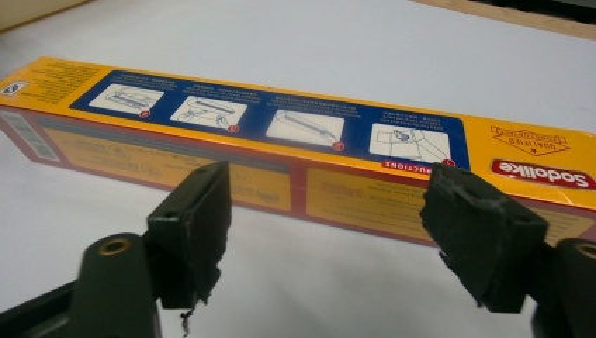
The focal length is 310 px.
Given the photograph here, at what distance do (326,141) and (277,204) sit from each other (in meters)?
0.051

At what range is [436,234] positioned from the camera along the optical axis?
0.303ft

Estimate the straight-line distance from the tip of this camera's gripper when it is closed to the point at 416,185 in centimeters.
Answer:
5.5

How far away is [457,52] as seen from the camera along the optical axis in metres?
0.308

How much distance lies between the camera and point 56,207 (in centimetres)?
19.3

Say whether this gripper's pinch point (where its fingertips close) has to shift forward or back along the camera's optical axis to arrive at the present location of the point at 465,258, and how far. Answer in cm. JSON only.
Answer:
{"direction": "back", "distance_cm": 3.2}

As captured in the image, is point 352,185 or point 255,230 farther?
point 255,230

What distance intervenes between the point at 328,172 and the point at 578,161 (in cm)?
12.0

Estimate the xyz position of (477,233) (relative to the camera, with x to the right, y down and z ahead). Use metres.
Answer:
(0.045, 0.016, 0.076)

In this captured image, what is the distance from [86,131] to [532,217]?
205mm

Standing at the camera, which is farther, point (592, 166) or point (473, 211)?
point (592, 166)

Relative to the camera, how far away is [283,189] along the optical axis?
0.168 metres

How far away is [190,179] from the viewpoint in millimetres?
84

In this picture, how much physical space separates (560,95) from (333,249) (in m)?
0.249

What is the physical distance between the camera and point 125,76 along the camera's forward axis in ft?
0.629

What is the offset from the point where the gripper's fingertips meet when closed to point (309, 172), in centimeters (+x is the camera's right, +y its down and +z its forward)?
(-0.3, -0.5, 4.0)

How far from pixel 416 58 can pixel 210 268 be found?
29.7cm

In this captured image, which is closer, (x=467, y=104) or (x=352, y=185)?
(x=352, y=185)

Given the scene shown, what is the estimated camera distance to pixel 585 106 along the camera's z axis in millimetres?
251

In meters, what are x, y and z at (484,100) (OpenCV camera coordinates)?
(0.158, -0.057, 0.257)

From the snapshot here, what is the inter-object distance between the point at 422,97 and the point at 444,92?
2.3 centimetres

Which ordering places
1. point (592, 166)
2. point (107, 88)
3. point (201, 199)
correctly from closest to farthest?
point (201, 199) < point (592, 166) < point (107, 88)

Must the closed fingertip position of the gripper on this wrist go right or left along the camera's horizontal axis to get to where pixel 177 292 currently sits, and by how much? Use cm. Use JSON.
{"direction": "left", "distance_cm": 3.7}

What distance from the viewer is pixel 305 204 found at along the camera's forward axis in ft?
0.568

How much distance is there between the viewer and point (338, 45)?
1.047 ft

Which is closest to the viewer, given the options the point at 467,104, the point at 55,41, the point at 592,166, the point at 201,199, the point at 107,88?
the point at 201,199

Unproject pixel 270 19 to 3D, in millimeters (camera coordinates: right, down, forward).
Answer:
(-32, -179, 365)
